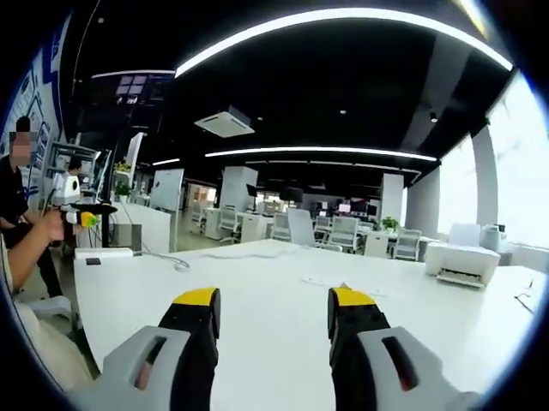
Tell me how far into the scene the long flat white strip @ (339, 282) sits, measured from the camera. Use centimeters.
53.7 centimeters
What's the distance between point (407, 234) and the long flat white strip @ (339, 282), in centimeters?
274.1 centimeters
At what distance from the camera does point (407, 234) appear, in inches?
94.5 inches
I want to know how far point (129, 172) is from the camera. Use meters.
2.481 meters
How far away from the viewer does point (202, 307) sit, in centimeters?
7.7 centimeters
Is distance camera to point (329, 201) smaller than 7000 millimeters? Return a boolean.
True
